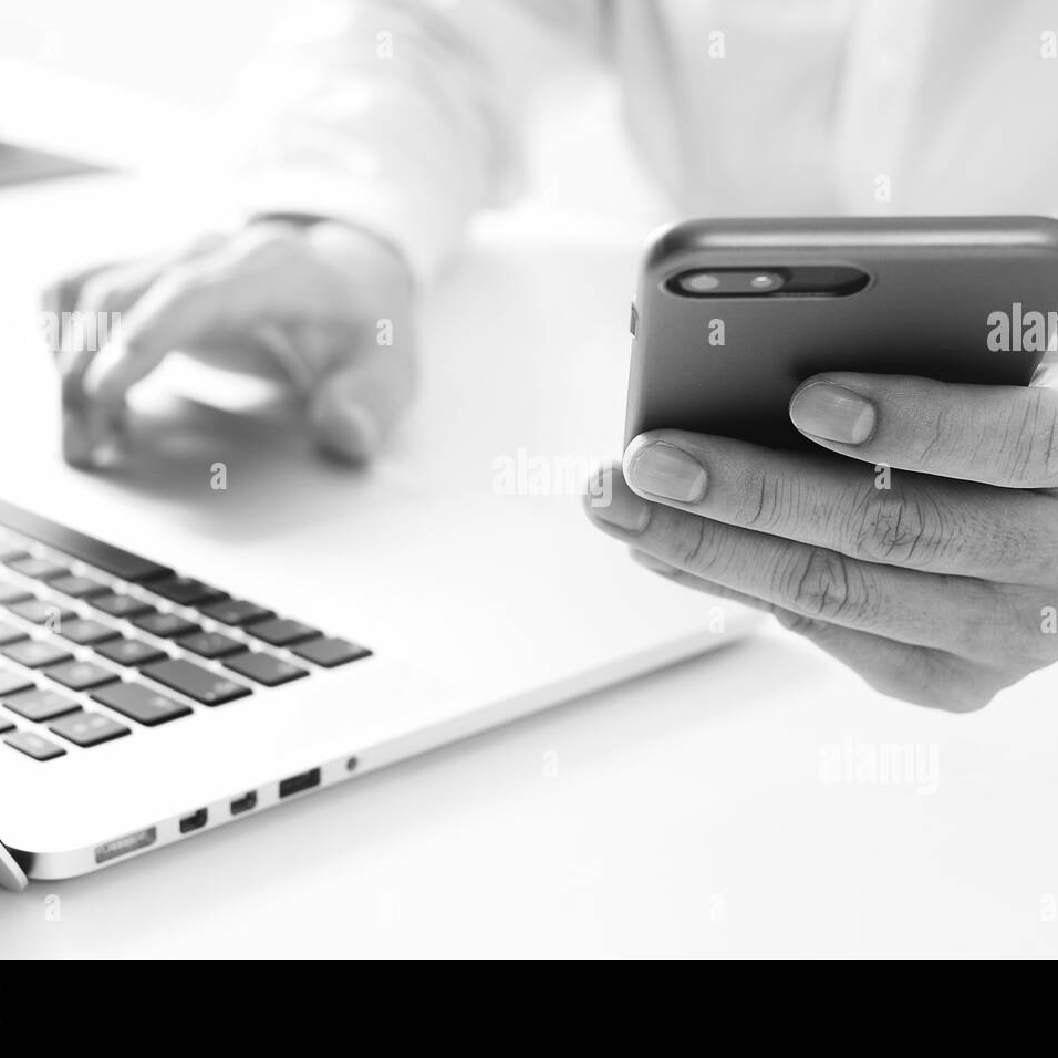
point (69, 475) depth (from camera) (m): 0.592
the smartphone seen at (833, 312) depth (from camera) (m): 0.432
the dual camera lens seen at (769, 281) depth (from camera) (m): 0.423
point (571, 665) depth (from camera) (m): 0.504
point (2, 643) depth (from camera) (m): 0.478
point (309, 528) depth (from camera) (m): 0.571
